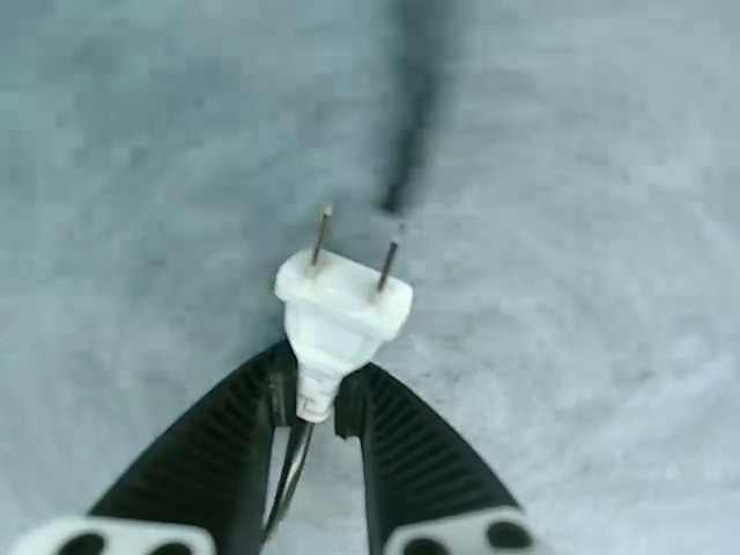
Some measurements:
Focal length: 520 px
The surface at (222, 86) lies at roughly 0.087m from the camera.
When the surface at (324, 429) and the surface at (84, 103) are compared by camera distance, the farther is the surface at (324, 429).
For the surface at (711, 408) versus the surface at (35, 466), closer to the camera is the surface at (711, 408).
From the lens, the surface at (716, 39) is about 0.079m away.
